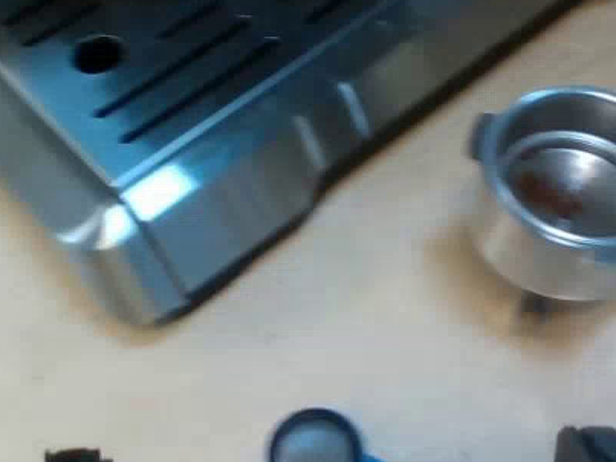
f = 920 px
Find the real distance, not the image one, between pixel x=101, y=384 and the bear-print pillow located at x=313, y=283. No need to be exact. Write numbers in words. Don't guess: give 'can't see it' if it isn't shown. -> can't see it
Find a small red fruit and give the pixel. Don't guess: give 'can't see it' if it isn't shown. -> can't see it
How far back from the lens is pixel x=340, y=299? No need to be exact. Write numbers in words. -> thirty-three centimetres
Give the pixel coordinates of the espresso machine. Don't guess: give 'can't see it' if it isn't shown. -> x=225, y=77
